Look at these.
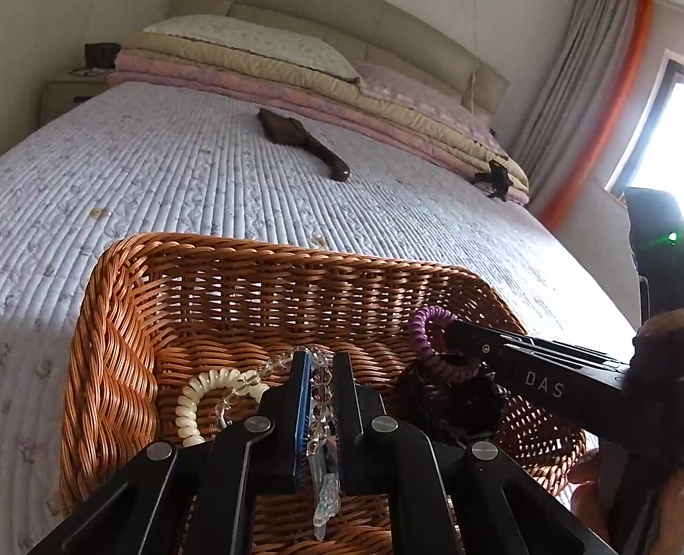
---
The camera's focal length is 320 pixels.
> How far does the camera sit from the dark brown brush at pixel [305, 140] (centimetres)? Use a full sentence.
Looking through the camera, the dark brown brush at pixel [305, 140] is about 58.5 cm away.
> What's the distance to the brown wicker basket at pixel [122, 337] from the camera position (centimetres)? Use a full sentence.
Along the camera's viewing axis, the brown wicker basket at pixel [122, 337] is 11.5 cm out.
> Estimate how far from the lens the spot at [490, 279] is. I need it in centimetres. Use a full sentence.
The spot at [490, 279] sits 45.8 cm from the camera.
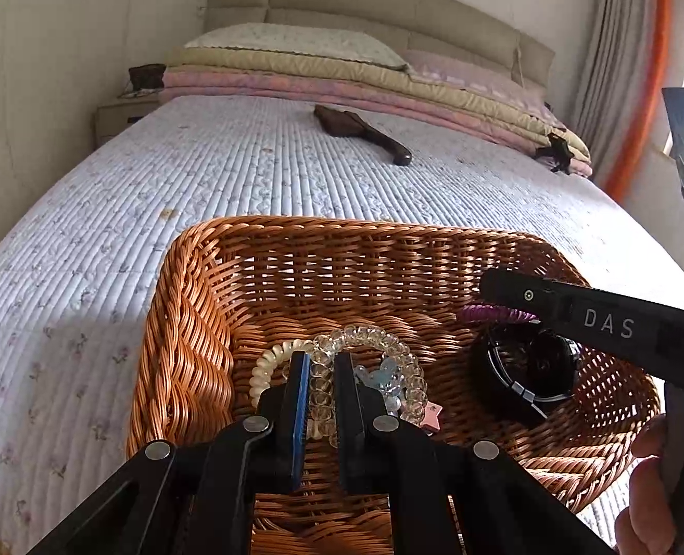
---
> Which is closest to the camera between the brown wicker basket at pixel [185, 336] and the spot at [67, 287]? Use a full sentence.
Comparing the brown wicker basket at pixel [185, 336] and the spot at [67, 287], the smaller distance from the camera belongs to the brown wicker basket at pixel [185, 336].
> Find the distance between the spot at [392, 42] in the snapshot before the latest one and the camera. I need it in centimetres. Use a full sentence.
The range from the camera to the spot at [392, 42] in the snapshot before the latest one is 126.4 cm.
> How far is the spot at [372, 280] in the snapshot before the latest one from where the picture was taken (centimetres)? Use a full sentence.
From the lens, the spot at [372, 280] in the snapshot before the latest one is about 21.7 cm away.
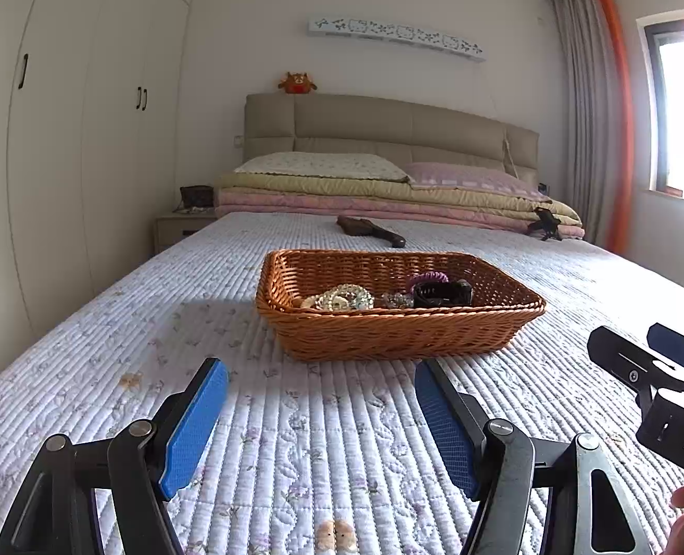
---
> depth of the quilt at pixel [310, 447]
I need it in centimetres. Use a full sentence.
From the lens, the quilt at pixel [310, 447] is about 18.9 cm away.
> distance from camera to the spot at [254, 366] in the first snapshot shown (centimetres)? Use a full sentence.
The depth of the spot at [254, 366] in the first snapshot shown is 17.5 cm.
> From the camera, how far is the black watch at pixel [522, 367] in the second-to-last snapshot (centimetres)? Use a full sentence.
Seen from the camera, the black watch at pixel [522, 367] in the second-to-last snapshot lies at a depth of 16.0 cm.
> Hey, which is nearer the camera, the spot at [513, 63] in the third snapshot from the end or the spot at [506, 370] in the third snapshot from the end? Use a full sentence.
The spot at [513, 63] in the third snapshot from the end and the spot at [506, 370] in the third snapshot from the end differ in depth, and the closer of them is the spot at [506, 370] in the third snapshot from the end.
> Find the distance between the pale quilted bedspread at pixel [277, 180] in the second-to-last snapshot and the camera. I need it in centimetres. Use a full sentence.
In camera coordinates, the pale quilted bedspread at pixel [277, 180] in the second-to-last snapshot has a depth of 36.6 cm.
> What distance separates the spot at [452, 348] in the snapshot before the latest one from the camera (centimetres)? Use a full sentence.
The range from the camera to the spot at [452, 348] in the snapshot before the latest one is 19.4 cm.
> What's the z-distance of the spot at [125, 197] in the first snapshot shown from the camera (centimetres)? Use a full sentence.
The camera depth at the spot at [125, 197] in the first snapshot shown is 25.6 cm.
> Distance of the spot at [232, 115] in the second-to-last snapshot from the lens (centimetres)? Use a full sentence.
The image puts the spot at [232, 115] in the second-to-last snapshot at a depth of 59.3 cm.
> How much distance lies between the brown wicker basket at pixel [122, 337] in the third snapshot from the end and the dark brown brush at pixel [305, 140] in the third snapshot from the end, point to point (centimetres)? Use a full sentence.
From the brown wicker basket at pixel [122, 337] in the third snapshot from the end to the dark brown brush at pixel [305, 140] in the third snapshot from the end it is 55.5 cm.
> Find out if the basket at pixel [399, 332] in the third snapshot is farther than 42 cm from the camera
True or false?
False.
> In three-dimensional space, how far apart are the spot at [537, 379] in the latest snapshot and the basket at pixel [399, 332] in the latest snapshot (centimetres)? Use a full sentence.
Taking depth into account, the spot at [537, 379] in the latest snapshot and the basket at pixel [399, 332] in the latest snapshot are 15.5 cm apart.
